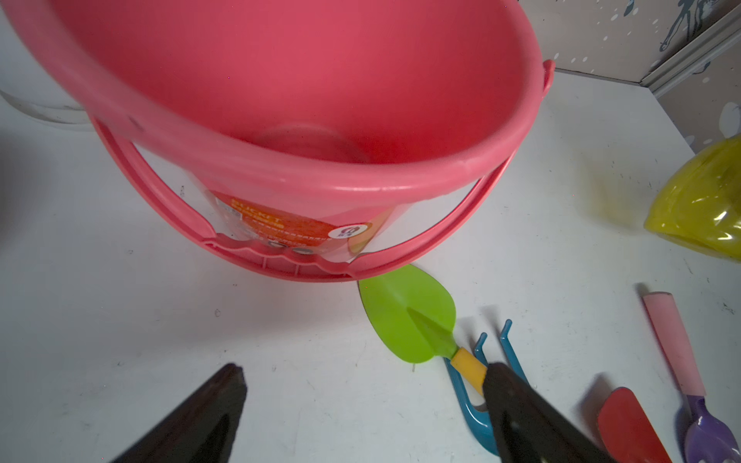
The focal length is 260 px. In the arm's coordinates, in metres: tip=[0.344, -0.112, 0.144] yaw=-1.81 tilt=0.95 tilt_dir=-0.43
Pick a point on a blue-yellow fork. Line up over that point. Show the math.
Blue-yellow fork: at (468, 405)
Going straight down, the gripper lands at: (323, 368)
Offset right in the picture ≈ 0.126 m
Offset up in the picture ≈ -0.028 m
Picture right, in the arm's axes = (cos(yaw), sin(yaw)) = (cos(-1.81), sin(-1.81)) = (-0.237, -0.972)
Picture up, in the arm's axes = (-sin(yaw), cos(yaw)) = (0.972, -0.237)
Move = offset right × picture right + offset up × picture up = 0.126 × (-0.237, -0.972) + (-0.028) × (0.972, -0.237) = (-0.057, -0.116) m
Target = tip + move = (0.344, -0.112) + (-0.057, -0.116) = (0.287, -0.228) m
Length of the move = √((-0.057)² + (-0.116)²) = 0.129 m
Lined up to begin with (within 0.02 m)? 0.129 ≥ 0.02, so no
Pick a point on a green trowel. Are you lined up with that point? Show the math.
Green trowel: at (405, 316)
Going straight down, the gripper lands at: (323, 368)
Offset right in the picture ≈ 0.073 m
Offset up in the picture ≈ 0.040 m
Picture right, in the arm's axes = (cos(yaw), sin(yaw)) = (cos(-1.81), sin(-1.81)) = (-0.237, -0.972)
Picture up, in the arm's axes = (-sin(yaw), cos(yaw)) = (0.972, -0.237)
Move = offset right × picture right + offset up × picture up = 0.073 × (-0.237, -0.972) + 0.040 × (0.972, -0.237) = (0.022, -0.080) m
Target = tip + move = (0.344, -0.112) + (0.022, -0.080) = (0.366, -0.192) m
Length of the move = √(0.022² + (-0.080)²) = 0.083 m
Lined up (within 0.02 m)? 0.083 ≥ 0.02, so no
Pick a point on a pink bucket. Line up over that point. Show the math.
Pink bucket: at (321, 176)
Going straight down, the gripper lands at: (323, 368)
Offset right in the picture ≈ -0.025 m
Offset up in the picture ≈ 0.044 m
Picture right, in the arm's axes = (cos(yaw), sin(yaw)) = (cos(-1.81), sin(-1.81)) = (-0.237, -0.972)
Picture up, in the arm's axes = (-sin(yaw), cos(yaw)) = (0.972, -0.237)
Move = offset right × picture right + offset up × picture up = -0.025 × (-0.237, -0.972) + 0.044 × (0.972, -0.237) = (0.049, 0.014) m
Target = tip + move = (0.344, -0.112) + (0.049, 0.014) = (0.393, -0.098) m
Length of the move = √(0.049² + 0.014²) = 0.051 m
Lined up to begin with (within 0.02 m)? 0.051 ≥ 0.02, so no
